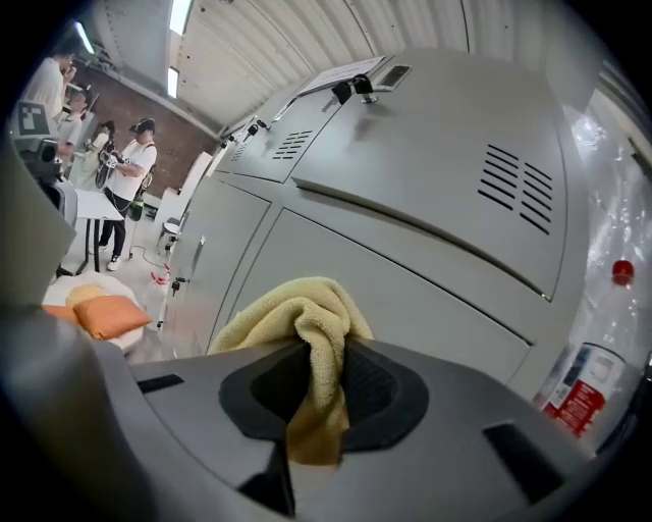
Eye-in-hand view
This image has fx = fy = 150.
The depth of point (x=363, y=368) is 71mm.
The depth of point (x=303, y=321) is 94mm.
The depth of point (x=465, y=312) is 75mm.
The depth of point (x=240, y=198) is 256mm.
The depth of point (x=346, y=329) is 100mm.
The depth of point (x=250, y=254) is 195mm.
